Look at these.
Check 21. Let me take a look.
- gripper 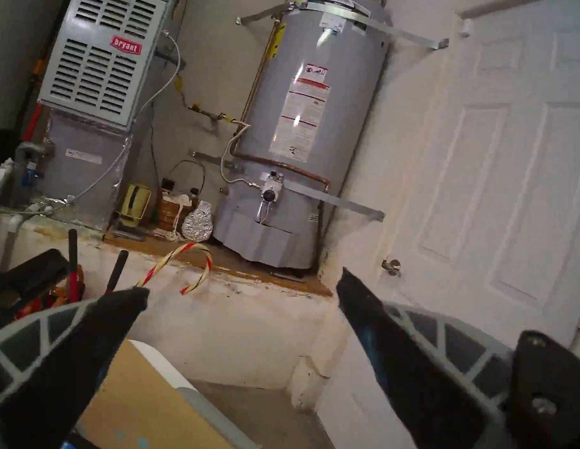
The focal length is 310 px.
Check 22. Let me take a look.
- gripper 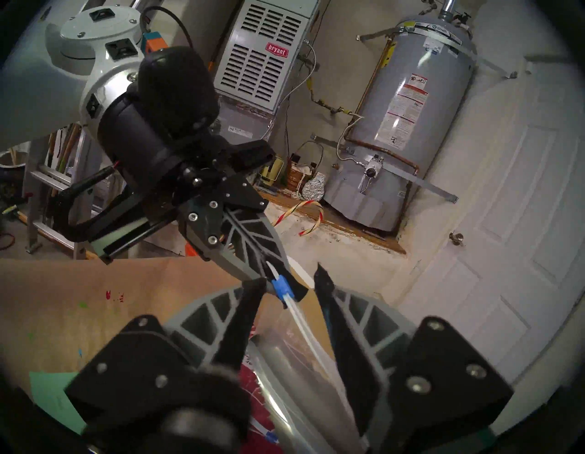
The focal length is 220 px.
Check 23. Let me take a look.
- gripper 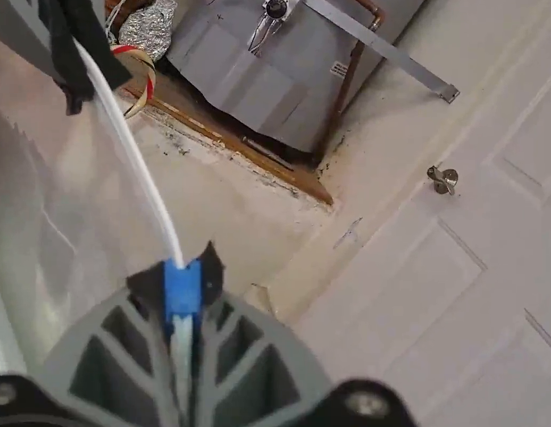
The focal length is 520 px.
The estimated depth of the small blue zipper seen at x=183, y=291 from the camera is 112 mm.
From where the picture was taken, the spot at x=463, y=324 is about 1170 mm away.
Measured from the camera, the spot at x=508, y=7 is 1407 mm away.
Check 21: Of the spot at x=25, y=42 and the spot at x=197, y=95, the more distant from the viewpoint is the spot at x=197, y=95.
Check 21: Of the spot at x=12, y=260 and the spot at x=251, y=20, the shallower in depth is the spot at x=12, y=260.
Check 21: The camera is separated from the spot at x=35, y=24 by 1059 mm.
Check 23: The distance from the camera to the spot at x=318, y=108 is 1577 mm.
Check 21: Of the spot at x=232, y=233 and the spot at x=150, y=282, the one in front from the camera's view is the spot at x=150, y=282.
